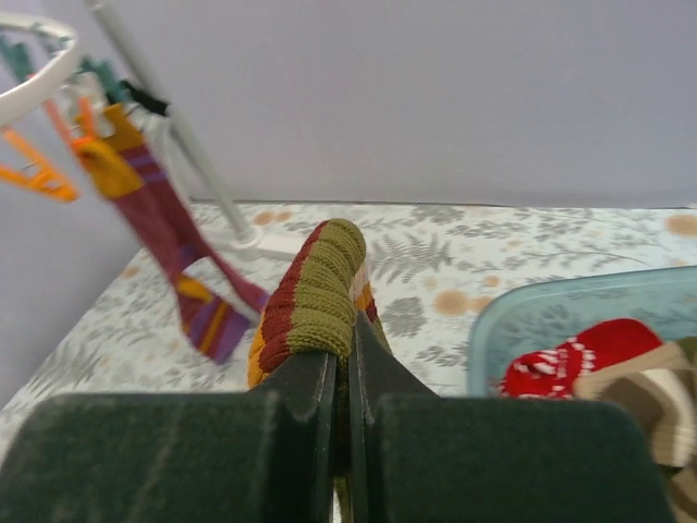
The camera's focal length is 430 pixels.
I'm wondering how far the surface at (243, 495) is from the surface at (257, 109). No need to be exact.
71 cm
The surface at (474, 228) vs the surface at (14, 114): is the first one nearer the camera?
No
Tell me the distance between the blue tub at (545, 316) and the surface at (306, 45). No need to be exact.
46 cm
